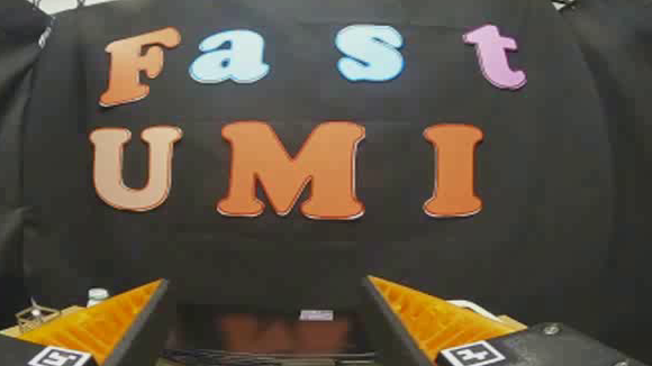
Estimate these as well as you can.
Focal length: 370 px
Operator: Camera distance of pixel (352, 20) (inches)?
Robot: 35.4 in.
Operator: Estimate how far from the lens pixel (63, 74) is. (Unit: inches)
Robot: 34.6 in.
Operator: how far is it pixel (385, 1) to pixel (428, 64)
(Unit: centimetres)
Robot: 24.6 cm.
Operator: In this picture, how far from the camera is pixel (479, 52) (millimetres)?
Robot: 893 mm.
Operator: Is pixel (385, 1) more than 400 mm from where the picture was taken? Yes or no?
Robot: Yes.
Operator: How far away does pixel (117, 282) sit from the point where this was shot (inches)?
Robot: 33.6 in.
